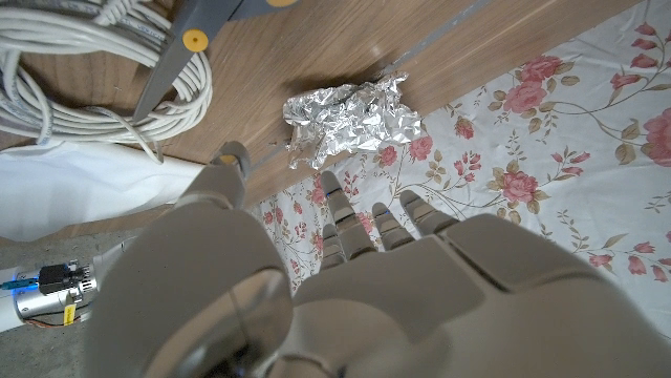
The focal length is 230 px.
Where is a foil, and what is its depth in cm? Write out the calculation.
Location: (351, 118)
Opposite edges: (295, 135), (402, 104)
Size in the image = √((402 - 295)² + (135 - 104)²) = 111 px
Physical size ≈ 16.0 cm
Distance = focal length × physical size / size in the image = 230 × 16.0 / 111 = 33.2 cm
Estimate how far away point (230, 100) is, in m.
0.295
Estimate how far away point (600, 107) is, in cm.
38.4
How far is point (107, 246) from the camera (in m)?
0.712
